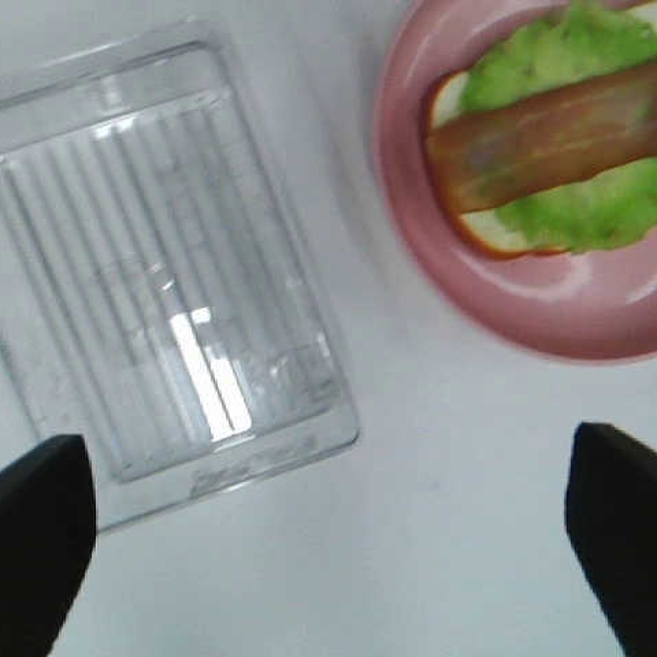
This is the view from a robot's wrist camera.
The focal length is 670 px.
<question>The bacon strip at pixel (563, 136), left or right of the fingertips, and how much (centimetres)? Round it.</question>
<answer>11 centimetres to the right.</answer>
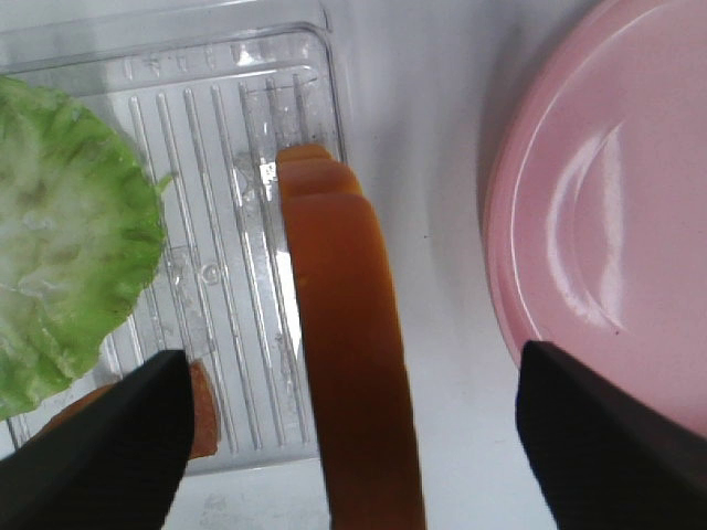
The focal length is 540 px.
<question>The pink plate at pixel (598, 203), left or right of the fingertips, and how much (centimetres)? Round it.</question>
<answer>10 centimetres to the right.</answer>
